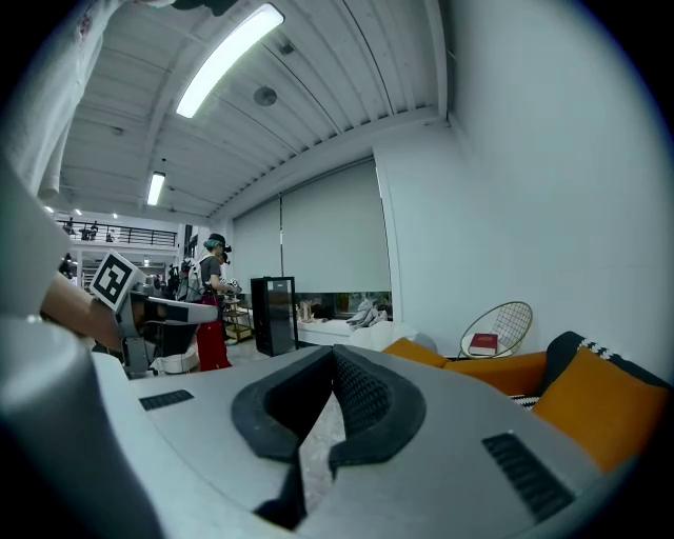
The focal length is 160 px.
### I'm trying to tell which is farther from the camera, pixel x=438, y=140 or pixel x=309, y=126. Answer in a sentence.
Between pixel x=438, y=140 and pixel x=309, y=126, the object deeper in the scene is pixel x=309, y=126.

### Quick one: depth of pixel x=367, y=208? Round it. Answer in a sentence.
Relative to the camera, pixel x=367, y=208 sits at a depth of 1.9 metres.

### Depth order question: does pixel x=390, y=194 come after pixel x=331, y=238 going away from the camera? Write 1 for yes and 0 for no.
0

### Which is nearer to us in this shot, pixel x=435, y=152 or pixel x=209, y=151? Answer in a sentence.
Of pixel x=435, y=152 and pixel x=209, y=151, the one in front from the camera's view is pixel x=435, y=152.

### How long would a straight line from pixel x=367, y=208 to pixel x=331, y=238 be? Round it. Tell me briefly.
Between pixel x=367, y=208 and pixel x=331, y=238, the distance is 0.6 metres.

